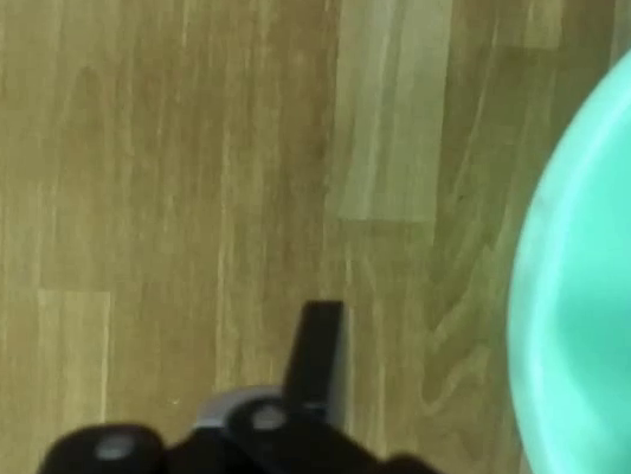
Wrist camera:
<question>Estimate how far from the lens the surface at 147,472 is. Answer in a sentence.</question>
<answer>I'd say 4.2 inches.</answer>
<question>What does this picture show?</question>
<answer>A wood-grain surface seen from above, with part of a mint-green round container at the right edge and blurry black gripper parts at the bottom.</answer>
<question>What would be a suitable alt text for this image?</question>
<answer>A black gripper over a wooden surface beside a mint-green round container.</answer>
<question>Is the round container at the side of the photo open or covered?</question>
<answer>It is open, with no lid on it.</answer>
<question>Measure how far the surface at 43,411 and the wooden table near 57,154 are from each other. Answer in a sentence.</question>
<answer>I'd say 2.7 inches.</answer>
